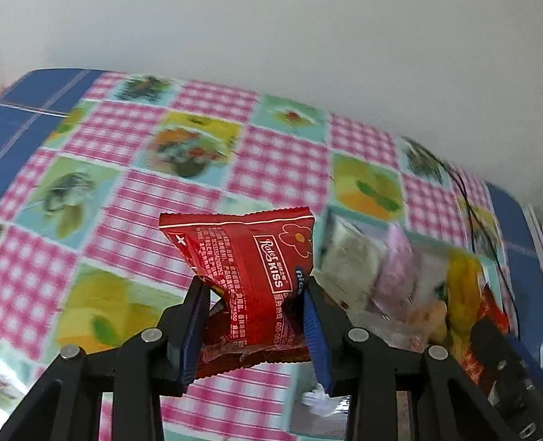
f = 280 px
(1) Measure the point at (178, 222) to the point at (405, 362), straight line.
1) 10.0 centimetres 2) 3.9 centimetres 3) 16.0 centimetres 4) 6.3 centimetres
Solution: 1
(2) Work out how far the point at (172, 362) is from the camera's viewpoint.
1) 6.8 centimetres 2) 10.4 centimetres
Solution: 1
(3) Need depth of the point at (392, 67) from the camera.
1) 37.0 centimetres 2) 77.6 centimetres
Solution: 1
